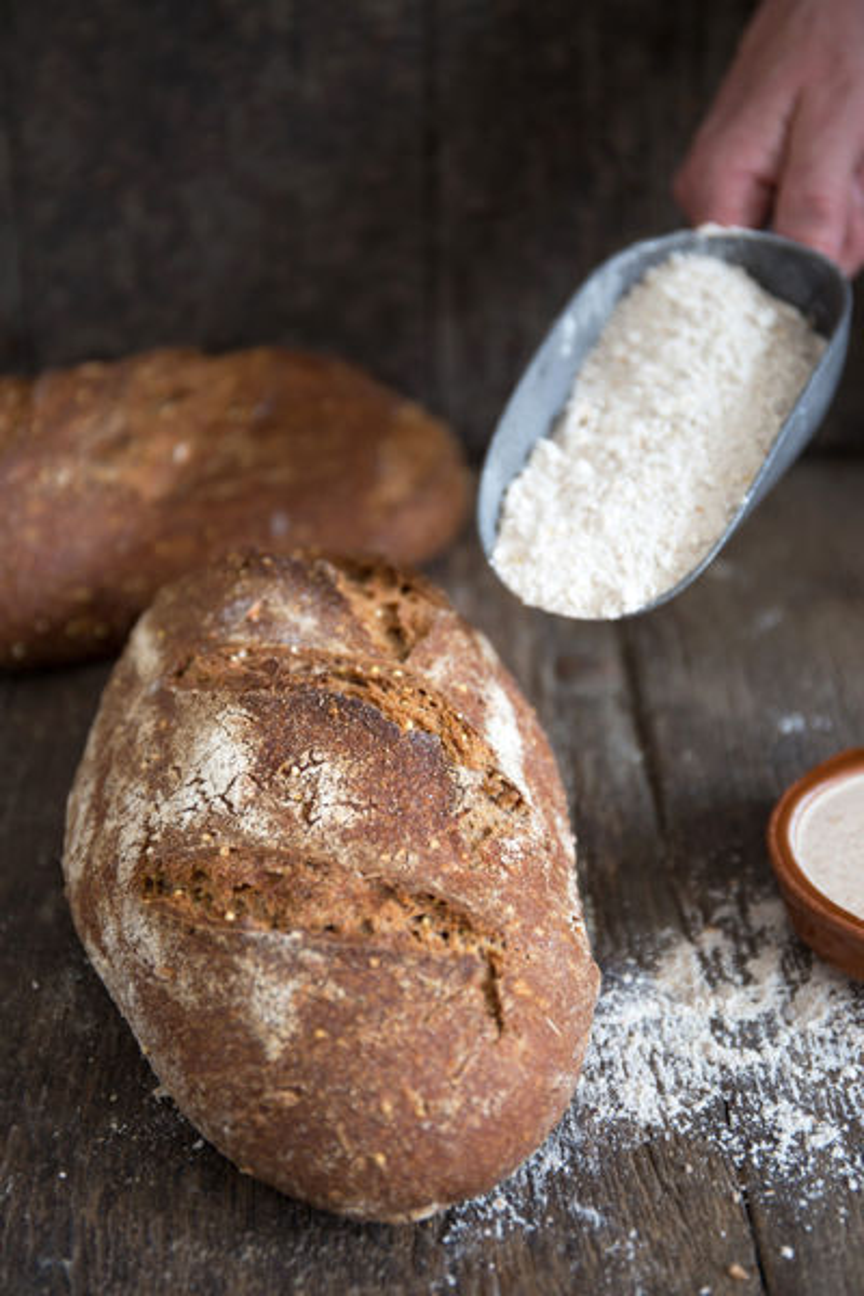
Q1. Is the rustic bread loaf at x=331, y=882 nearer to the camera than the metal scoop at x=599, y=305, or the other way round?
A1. the rustic bread loaf

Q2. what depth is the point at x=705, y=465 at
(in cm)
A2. 64.0 cm

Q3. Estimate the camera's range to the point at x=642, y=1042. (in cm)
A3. 59.0 cm

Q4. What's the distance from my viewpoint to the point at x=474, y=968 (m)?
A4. 0.539 m

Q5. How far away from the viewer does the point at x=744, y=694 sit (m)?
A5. 0.738 m

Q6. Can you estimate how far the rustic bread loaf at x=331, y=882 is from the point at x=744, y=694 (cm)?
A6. 24.6 cm

